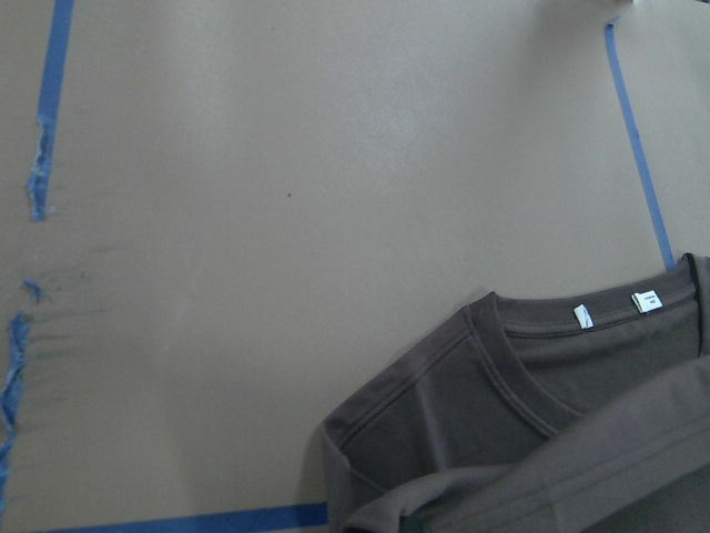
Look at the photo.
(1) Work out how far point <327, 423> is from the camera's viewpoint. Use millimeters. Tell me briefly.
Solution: Roughly 260mm from the viewpoint.
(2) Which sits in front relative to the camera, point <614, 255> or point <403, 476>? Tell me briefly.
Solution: It looks like point <403, 476> is nearer.
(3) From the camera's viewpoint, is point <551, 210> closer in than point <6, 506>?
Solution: no
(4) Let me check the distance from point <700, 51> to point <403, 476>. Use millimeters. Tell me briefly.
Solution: approx 456mm
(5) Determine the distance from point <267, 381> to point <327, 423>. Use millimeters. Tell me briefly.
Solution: About 37mm, straight-line.
